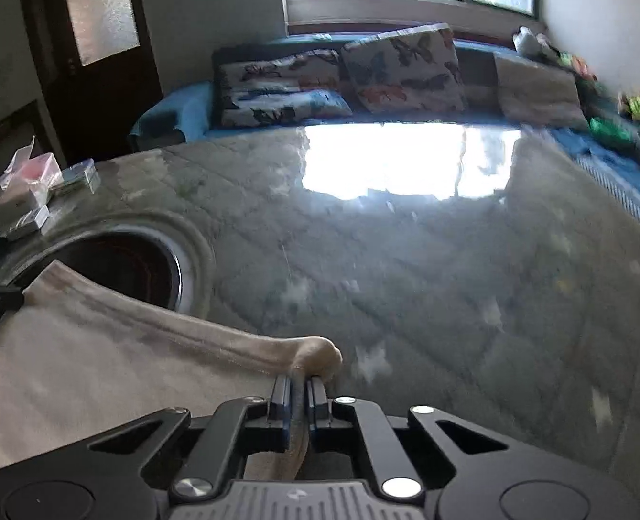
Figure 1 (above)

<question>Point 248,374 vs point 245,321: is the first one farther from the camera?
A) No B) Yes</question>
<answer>A</answer>
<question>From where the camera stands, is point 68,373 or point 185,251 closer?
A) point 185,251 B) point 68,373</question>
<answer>B</answer>
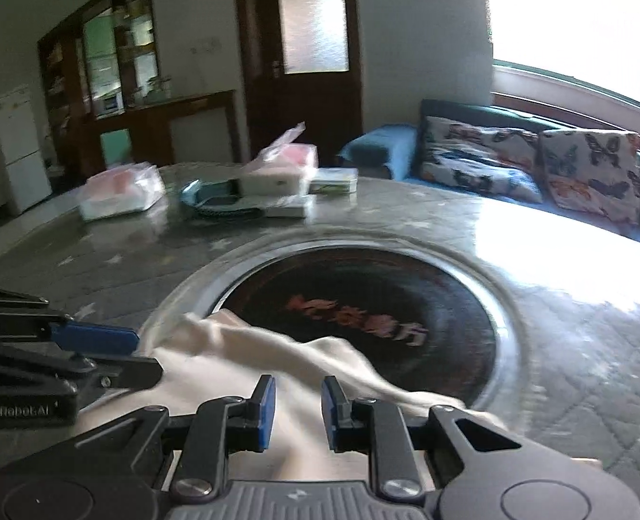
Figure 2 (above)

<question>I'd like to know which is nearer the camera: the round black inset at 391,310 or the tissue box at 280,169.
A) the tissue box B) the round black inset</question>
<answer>B</answer>
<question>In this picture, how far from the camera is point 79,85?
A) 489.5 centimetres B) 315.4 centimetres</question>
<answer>B</answer>
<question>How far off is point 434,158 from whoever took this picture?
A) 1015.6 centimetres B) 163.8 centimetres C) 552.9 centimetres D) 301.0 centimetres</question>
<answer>B</answer>
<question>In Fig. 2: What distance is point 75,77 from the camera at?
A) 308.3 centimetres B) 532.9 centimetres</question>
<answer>A</answer>
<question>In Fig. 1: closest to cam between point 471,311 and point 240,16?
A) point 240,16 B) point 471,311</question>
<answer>B</answer>
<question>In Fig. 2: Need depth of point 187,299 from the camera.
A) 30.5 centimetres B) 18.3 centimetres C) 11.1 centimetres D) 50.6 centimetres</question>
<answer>A</answer>
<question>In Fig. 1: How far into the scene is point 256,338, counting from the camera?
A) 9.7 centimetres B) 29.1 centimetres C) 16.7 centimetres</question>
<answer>C</answer>
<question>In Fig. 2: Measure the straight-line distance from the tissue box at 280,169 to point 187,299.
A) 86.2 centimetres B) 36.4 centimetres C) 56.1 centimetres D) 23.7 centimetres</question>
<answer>D</answer>
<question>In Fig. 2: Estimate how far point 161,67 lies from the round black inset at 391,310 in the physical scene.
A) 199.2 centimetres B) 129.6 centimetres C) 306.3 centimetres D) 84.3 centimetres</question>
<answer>C</answer>
